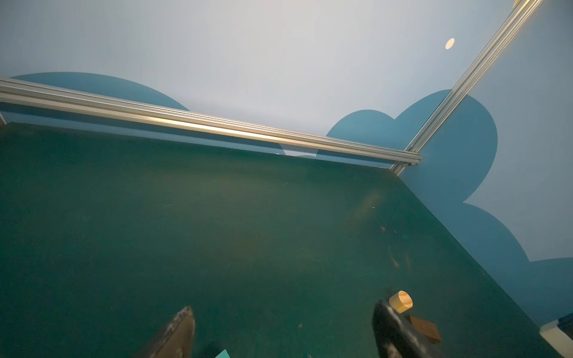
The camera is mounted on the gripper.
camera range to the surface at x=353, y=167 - 753 millimetres.
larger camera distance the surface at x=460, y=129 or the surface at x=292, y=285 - The surface at x=460, y=129.
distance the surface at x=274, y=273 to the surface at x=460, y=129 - 794 millimetres.
